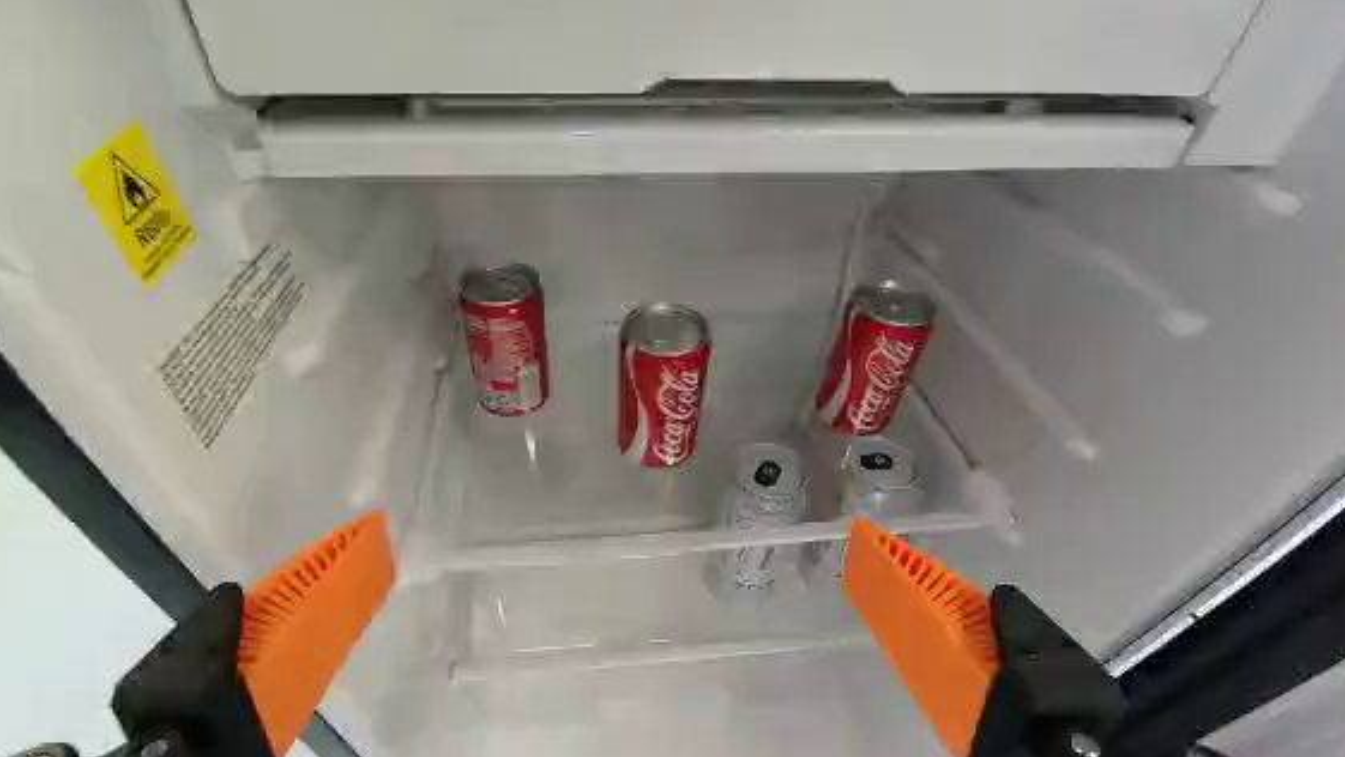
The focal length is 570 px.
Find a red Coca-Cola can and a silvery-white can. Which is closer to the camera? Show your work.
Red Coca-Cola can: at (662, 341), depth ~ 34.5 cm
Silvery-white can: at (770, 497), depth ~ 41.1 cm
Compare the depths: 34.5 < 41.1
Closer: red Coca-Cola can
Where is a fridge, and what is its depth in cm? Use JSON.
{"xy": [1024, 61], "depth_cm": 18.5}
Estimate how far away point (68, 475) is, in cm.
15.1
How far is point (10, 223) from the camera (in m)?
0.113
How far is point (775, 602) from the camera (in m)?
0.501
